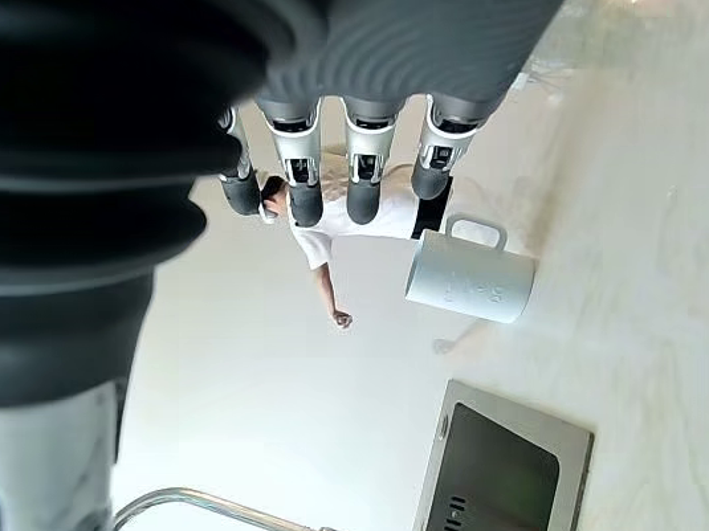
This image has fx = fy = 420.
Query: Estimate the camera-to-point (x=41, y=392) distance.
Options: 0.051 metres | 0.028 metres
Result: 0.051 metres
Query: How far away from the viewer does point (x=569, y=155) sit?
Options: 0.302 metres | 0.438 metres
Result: 0.438 metres
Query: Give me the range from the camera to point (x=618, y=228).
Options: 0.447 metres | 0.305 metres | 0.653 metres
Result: 0.305 metres
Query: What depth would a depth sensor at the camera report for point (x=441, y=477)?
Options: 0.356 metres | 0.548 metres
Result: 0.548 metres
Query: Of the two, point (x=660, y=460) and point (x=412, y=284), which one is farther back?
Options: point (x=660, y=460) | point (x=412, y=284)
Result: point (x=412, y=284)
